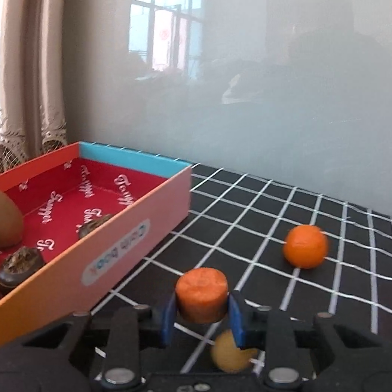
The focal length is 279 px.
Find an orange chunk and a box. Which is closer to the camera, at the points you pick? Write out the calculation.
Orange chunk: at (202, 294), depth ≈ 12.8 cm
Box: at (135, 252), depth ≈ 21.7 cm
Comparison: 12.8 < 21.7
Answer: orange chunk
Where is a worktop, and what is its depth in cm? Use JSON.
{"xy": [378, 275], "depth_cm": 23.3}
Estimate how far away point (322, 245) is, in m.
0.225
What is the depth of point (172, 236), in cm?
26.5
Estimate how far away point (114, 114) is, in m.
0.516
